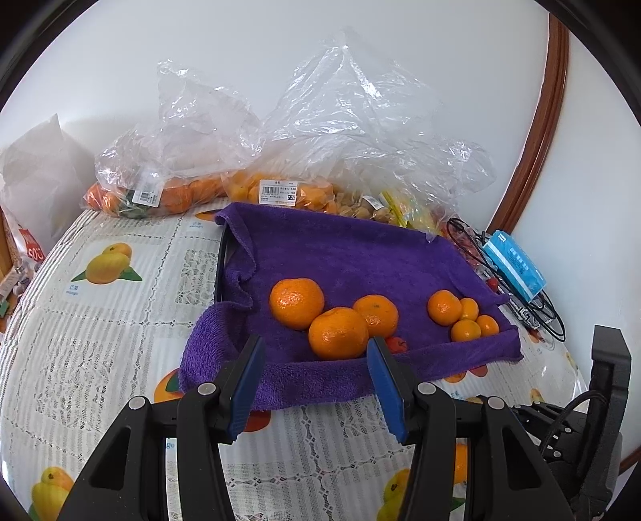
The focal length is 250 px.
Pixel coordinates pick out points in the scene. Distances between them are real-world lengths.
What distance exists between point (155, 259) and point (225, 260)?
0.08 m

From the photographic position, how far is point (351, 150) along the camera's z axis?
29.8cm

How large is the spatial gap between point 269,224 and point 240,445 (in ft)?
0.76

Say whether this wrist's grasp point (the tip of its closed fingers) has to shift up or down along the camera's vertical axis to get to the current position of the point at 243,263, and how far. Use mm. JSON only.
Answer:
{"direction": "up", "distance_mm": 49}

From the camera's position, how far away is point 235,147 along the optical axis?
215 mm

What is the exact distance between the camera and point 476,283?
0.969 ft

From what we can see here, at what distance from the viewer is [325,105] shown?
19.1 centimetres

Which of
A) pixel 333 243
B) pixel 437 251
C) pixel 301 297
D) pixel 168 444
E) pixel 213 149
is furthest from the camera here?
pixel 437 251

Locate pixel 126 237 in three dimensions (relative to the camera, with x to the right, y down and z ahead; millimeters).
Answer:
(-223, -48, 223)

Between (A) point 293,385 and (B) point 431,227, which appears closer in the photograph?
(A) point 293,385

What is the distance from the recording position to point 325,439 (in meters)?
0.14

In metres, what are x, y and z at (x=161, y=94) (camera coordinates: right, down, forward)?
(-0.173, -0.205, 0.175)

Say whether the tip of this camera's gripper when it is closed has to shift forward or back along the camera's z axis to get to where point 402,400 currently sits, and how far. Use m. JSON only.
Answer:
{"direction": "back", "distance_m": 0.059}

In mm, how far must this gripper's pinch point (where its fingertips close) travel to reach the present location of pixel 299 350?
60

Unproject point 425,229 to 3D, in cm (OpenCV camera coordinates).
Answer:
(16.2, -7.2, 33.7)

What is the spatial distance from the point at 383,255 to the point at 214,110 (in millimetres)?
278

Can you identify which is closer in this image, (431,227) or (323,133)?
(323,133)

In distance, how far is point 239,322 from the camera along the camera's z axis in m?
0.18

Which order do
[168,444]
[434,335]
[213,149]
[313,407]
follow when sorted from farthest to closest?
[434,335] → [213,149] → [313,407] → [168,444]

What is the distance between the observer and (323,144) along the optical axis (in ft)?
0.94

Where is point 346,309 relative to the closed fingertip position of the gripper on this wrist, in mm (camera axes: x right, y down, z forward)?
(22, -12, 46)

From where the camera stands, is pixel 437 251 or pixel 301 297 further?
pixel 437 251

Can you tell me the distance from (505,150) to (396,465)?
73.9cm

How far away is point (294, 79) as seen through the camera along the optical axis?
20.8cm

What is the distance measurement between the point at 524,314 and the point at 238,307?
0.44 metres

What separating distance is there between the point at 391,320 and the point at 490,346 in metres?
0.13

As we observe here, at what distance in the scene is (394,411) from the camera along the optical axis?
0.07 m
